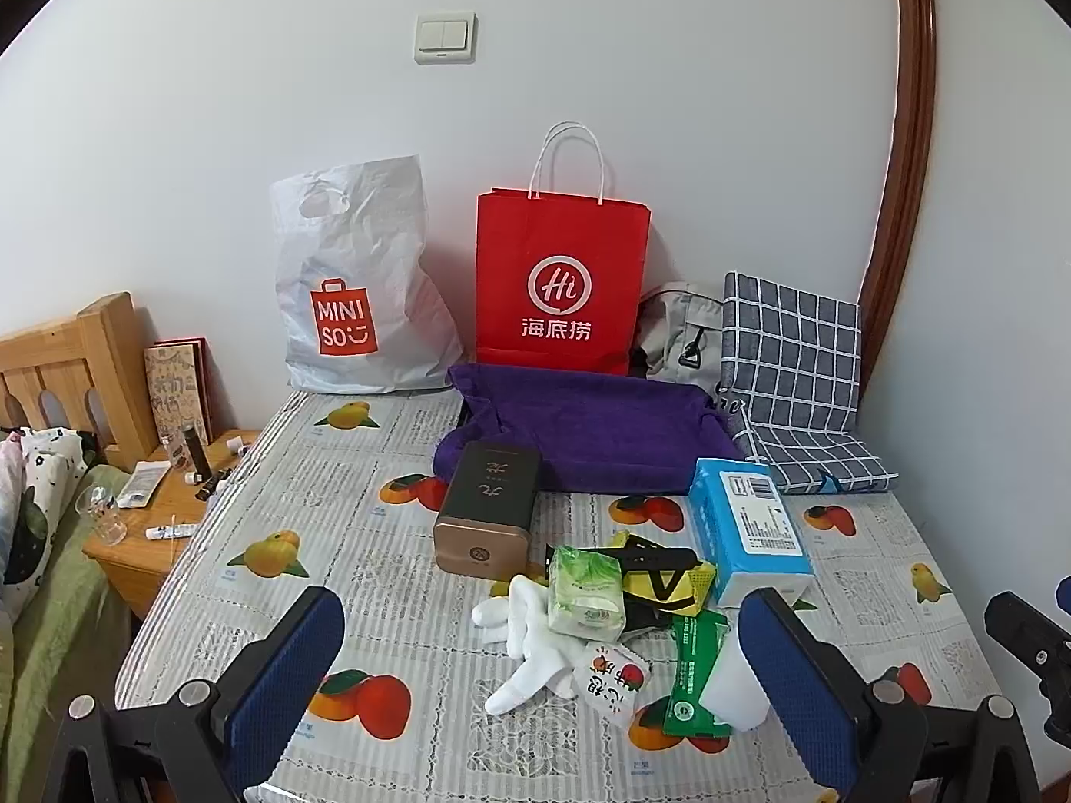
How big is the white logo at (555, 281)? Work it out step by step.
True size ≈ 8.4 cm
Opposite edges: (537, 263), (581, 307)
Size in pixels = √((581 − 537)² + (307 − 263)²) = 62 px
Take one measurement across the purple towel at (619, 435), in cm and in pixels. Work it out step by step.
True size ≈ 33.5 cm
Opposite edges: (465, 422), (734, 445)
Size in pixels = √((734 − 465)² + (445 − 422)²) = 270 px
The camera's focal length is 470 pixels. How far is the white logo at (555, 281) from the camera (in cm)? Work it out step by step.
Distance = focal length × true size / size in pixels = 470 × 8.4 / 62 = 63.7 cm
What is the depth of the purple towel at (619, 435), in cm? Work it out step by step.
Distance = focal length × true size / size in pixels = 470 × 33.5 / 270 = 58.3 cm
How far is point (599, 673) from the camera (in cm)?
32.0
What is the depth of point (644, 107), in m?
0.55
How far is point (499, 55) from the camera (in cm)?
49.8
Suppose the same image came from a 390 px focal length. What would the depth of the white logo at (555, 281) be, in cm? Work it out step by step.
Distance = focal length × true size / size in pixels = 390 × 8.4 / 62 = 52.8 cm
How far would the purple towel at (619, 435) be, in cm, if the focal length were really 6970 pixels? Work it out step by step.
Distance = focal length × true size / size in pixels = 6970 × 33.5 / 270 = 864.8 cm
